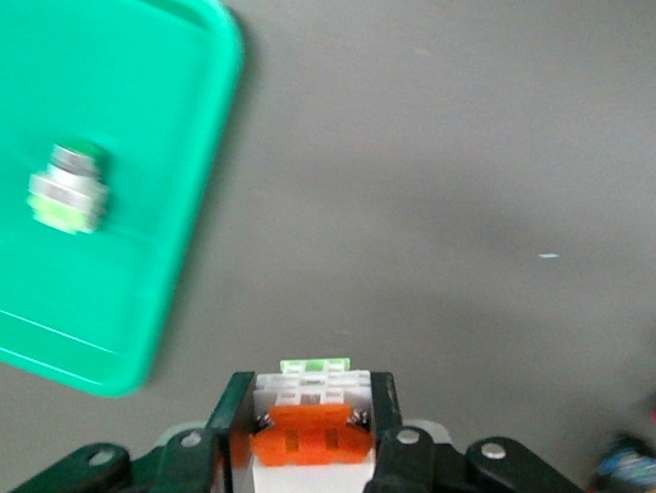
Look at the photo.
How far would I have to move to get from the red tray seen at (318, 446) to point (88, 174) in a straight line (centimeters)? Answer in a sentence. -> I'd need a view that shows the red tray, and this one doesn't.
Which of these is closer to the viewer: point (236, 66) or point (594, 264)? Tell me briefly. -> point (236, 66)
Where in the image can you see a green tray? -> (13, 39)
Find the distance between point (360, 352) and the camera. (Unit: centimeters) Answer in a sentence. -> Its depth is about 41.2 cm.
